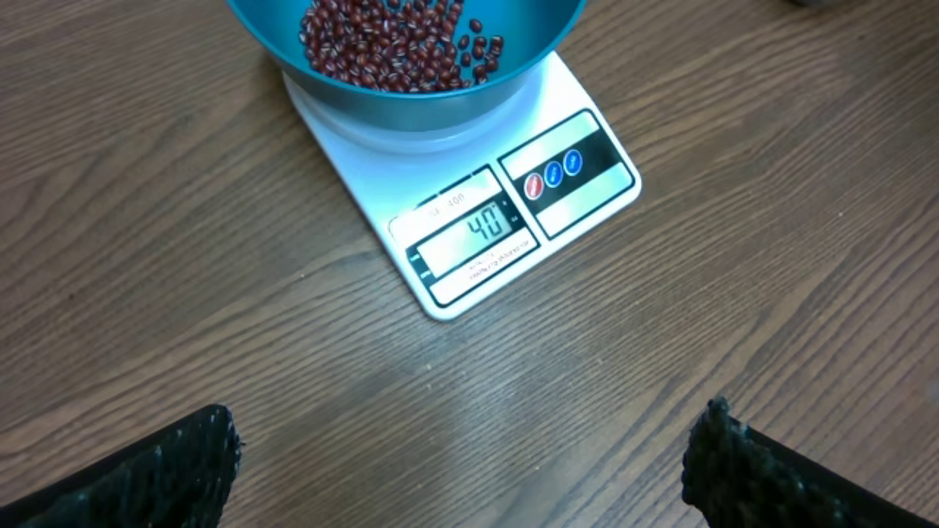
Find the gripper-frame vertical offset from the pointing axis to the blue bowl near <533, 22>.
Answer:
In the gripper's own frame, the vertical correction needed to align with the blue bowl near <533, 22> is 7.7 cm up.
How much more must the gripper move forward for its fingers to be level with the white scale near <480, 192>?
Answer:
For the fingertips to be even with the white scale near <480, 192>, the arm must advance 18.8 cm.
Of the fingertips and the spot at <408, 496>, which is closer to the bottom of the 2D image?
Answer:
The spot at <408, 496> is nearer the bottom of the 2D image than the fingertips.
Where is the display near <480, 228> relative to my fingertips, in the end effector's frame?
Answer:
In the end effector's own frame, reaching the display near <480, 228> takes a move of 0.5 cm right, 2.6 cm down and 17.7 cm forward.
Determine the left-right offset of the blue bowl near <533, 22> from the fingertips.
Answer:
With respect to the gripper tips, the lateral displacement of the blue bowl near <533, 22> is 3.3 cm right.
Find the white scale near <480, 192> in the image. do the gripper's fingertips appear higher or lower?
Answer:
The gripper's fingertips are lower in the image.
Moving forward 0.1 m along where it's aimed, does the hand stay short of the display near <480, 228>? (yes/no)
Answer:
yes
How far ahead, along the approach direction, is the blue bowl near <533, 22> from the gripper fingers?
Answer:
The blue bowl near <533, 22> lies ahead of the gripper tips, along the gripper axis, by 21.8 cm.
